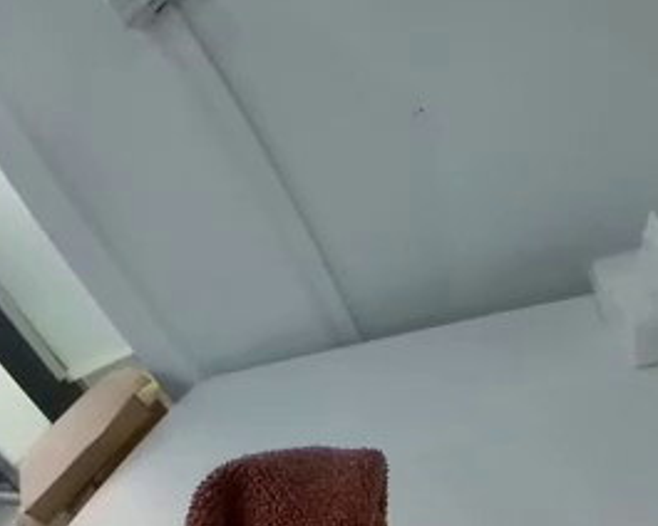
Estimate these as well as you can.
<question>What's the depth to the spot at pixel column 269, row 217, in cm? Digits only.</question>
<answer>46.9</answer>
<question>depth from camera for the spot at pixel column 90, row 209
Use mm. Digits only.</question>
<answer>488</answer>
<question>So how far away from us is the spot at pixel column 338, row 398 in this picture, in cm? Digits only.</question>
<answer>36.4</answer>
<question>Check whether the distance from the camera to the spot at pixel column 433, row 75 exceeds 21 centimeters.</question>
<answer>yes</answer>
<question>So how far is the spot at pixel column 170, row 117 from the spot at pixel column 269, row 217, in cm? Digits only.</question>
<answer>17.1</answer>
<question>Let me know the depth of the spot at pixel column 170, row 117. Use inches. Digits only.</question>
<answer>17.3</answer>
